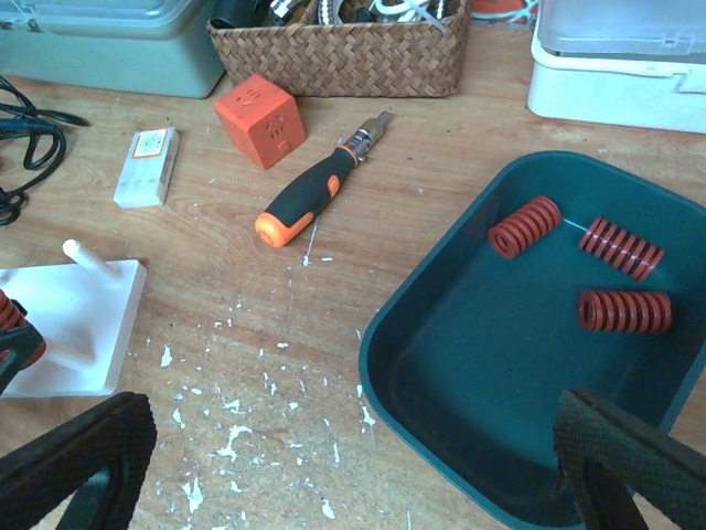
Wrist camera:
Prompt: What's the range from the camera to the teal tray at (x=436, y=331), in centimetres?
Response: Its depth is about 33.0 centimetres.

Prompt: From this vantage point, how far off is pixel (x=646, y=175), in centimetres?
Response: Approximately 37.7 centimetres.

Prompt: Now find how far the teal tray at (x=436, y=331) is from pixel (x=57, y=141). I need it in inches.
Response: approx 19.2 inches

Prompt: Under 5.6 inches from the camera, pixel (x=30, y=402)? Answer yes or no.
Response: no

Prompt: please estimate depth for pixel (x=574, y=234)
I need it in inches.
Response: About 13.9 inches.

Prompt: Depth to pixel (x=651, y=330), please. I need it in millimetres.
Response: Roughly 293 millimetres from the viewpoint.

